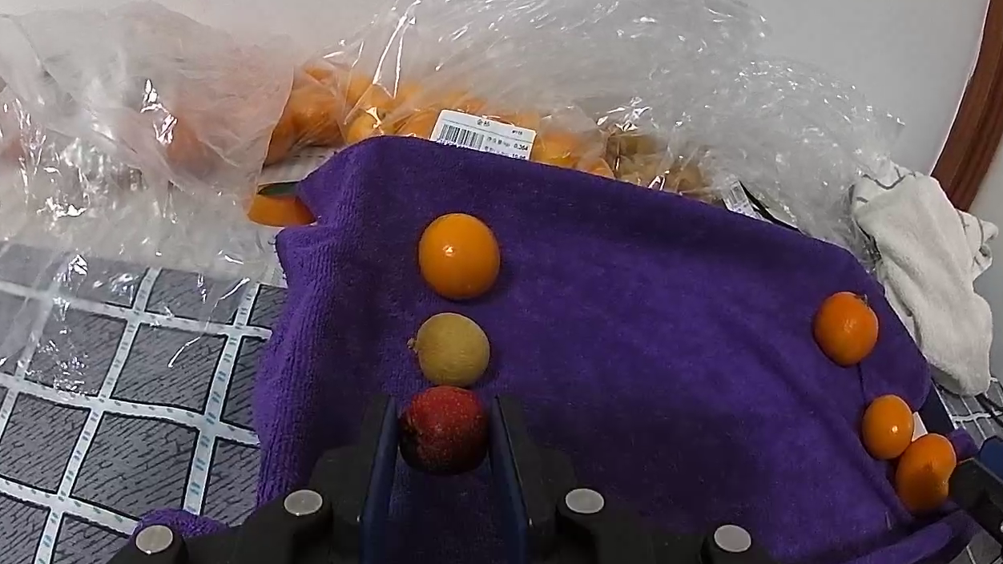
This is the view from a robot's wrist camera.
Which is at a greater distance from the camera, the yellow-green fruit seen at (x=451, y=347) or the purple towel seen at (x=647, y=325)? purple towel
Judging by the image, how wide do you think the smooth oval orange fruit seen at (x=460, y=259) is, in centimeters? 3.2
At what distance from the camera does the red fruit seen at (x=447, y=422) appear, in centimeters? 11.1
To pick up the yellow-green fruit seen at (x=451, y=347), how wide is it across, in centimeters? 2.6
